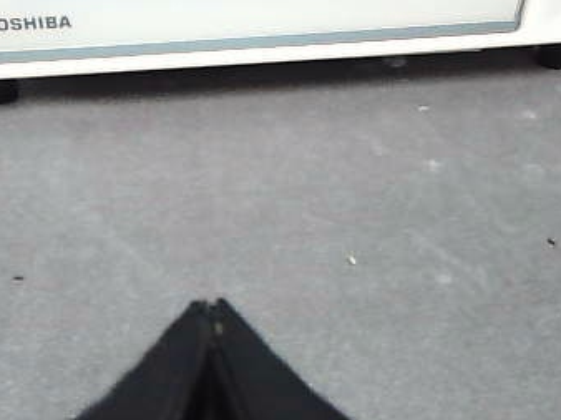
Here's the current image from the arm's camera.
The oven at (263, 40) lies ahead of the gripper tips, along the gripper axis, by 28.3 cm.
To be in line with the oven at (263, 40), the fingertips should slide 2.7 cm to the right.
